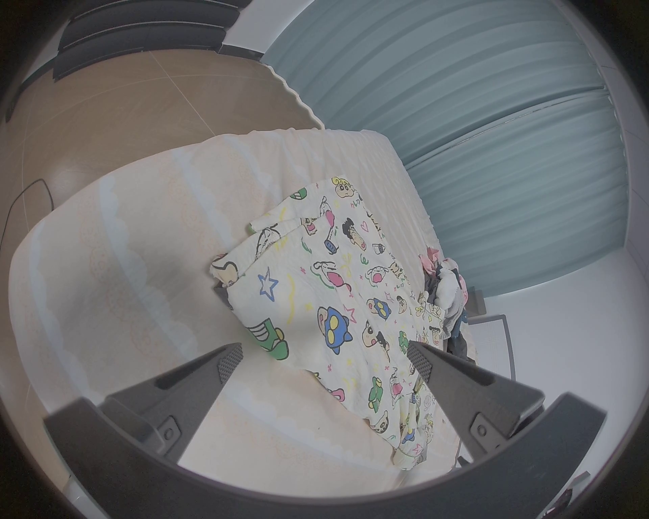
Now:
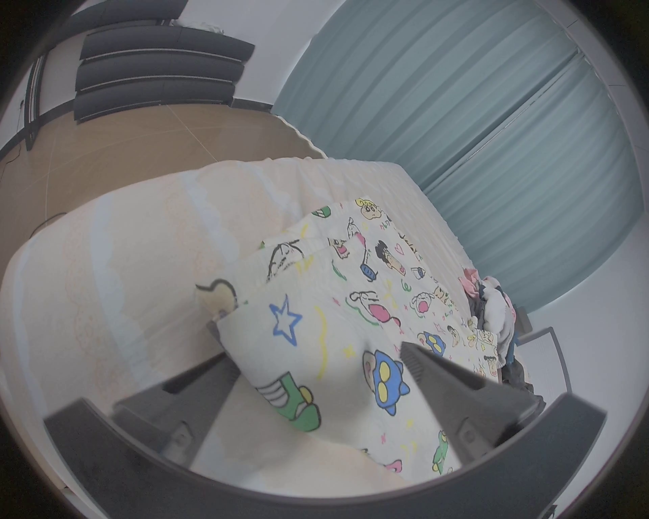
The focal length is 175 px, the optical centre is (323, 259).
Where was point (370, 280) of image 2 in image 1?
[331, 253]
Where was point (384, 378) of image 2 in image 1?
[333, 327]
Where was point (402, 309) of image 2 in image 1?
[356, 278]
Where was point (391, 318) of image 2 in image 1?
[344, 284]
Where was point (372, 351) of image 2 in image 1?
[326, 307]
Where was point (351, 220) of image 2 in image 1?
[325, 199]
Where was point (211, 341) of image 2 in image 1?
[216, 298]
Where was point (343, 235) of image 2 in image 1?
[314, 214]
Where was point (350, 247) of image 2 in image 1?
[318, 224]
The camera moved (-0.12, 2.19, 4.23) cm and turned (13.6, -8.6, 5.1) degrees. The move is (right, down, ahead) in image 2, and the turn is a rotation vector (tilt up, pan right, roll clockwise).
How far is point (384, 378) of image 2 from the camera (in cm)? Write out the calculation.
In image 1: (333, 327)
Lens distortion: too large to triangulate
Depth ≈ 10.5 cm
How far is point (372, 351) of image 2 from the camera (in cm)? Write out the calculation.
In image 1: (326, 307)
Lens distortion: too large to triangulate
Depth ≈ 11.1 cm
